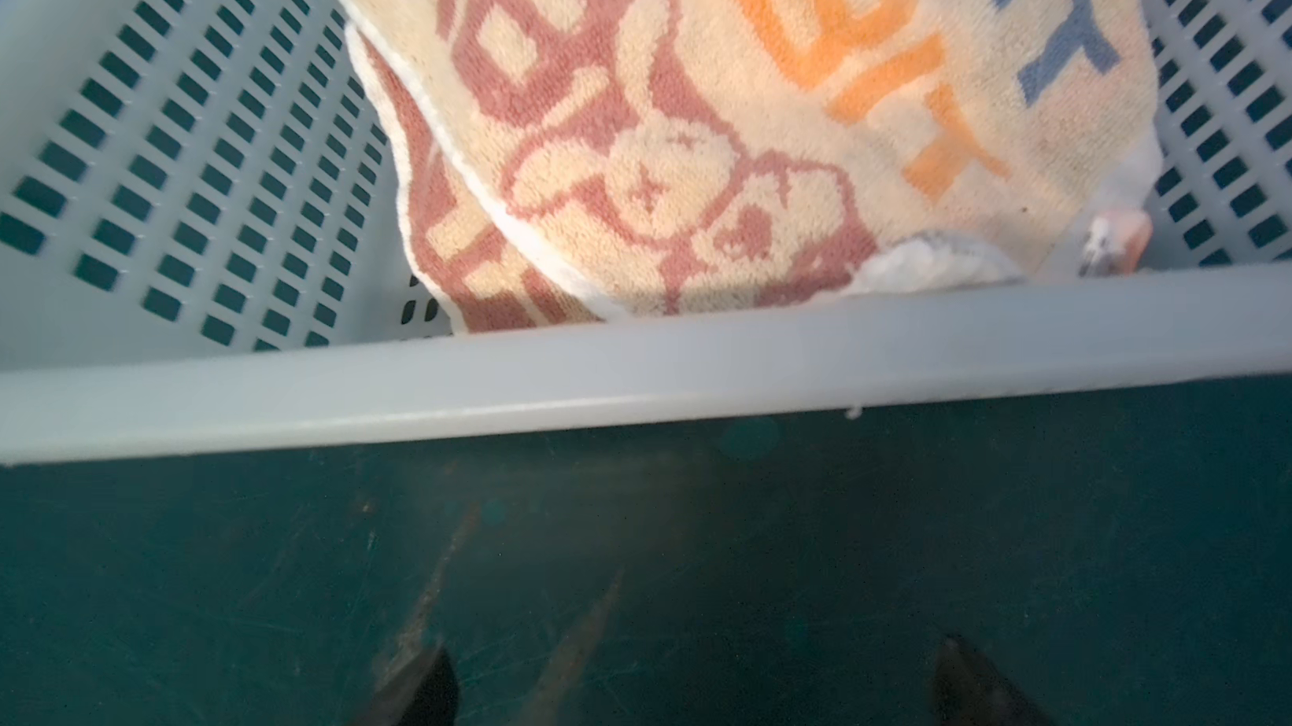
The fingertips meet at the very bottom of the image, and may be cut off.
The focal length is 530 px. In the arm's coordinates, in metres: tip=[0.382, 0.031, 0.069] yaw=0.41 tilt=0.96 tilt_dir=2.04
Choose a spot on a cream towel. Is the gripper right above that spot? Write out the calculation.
Cream towel: pixel (775, 97)
Going straight down, the gripper lands at: (686, 674)
Offset right in the image ≈ 0.030 m
Offset up in the image ≈ 0.123 m
Image right, in the arm's axes = (cos(yaw), sin(yaw)) = (cos(0.41), sin(0.41)) = (0.917, 0.399)
Image up, in the arm's axes = (-sin(yaw), cos(yaw)) = (-0.399, 0.917)
Move = offset right × image right + offset up × image up = 0.030 × (0.917, 0.399) + 0.123 × (-0.399, 0.917) = (-0.022, 0.125) m
New position = tip + move = (0.382, 0.031) + (-0.022, 0.125) = (0.360, 0.156) m
Length of the move = √((-0.022)² + 0.125²) = 0.127 m
Lined up (within 0.02 m)? 0.127 ≥ 0.02, so no
